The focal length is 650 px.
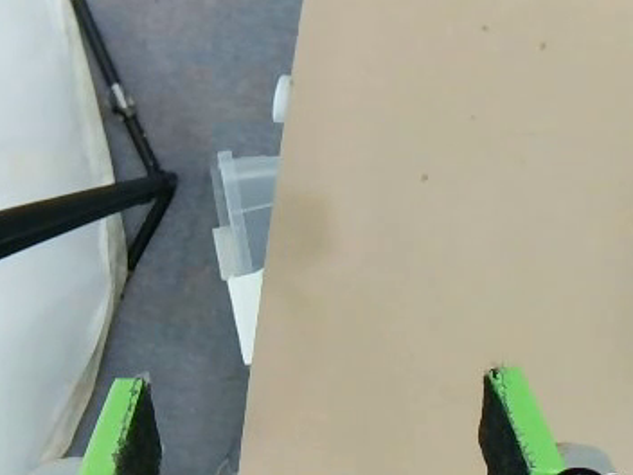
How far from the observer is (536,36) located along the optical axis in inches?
12.68

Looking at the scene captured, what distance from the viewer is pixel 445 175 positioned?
0.334 m

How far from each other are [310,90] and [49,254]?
714 mm

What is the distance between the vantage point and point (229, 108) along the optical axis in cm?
121.8

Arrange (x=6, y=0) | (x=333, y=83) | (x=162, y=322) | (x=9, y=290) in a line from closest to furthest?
(x=333, y=83) → (x=9, y=290) → (x=6, y=0) → (x=162, y=322)

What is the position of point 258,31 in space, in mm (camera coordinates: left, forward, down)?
(114, 1193, -388)

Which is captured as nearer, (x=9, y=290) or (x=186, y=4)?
(x=9, y=290)

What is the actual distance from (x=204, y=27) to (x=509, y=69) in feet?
3.198

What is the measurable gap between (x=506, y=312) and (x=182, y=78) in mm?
997

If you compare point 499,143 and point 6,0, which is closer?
point 499,143

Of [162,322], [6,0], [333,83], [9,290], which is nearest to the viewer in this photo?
[333,83]

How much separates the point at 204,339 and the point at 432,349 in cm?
99.7

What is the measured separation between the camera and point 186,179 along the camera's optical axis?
124.1 centimetres

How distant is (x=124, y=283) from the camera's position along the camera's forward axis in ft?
4.170

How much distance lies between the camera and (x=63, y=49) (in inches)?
44.10

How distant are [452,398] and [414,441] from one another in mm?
34

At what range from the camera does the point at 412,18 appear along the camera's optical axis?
1.055ft

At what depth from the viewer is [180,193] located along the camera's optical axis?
1.245m

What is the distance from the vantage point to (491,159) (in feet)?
1.092

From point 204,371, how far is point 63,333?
0.369 metres

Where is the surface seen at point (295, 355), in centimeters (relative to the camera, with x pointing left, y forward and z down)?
(1.2, 35.1, 6.4)

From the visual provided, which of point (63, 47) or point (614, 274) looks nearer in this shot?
point (614, 274)

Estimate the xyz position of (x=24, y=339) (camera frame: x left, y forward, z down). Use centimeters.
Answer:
(40.5, 83.8, 14.2)
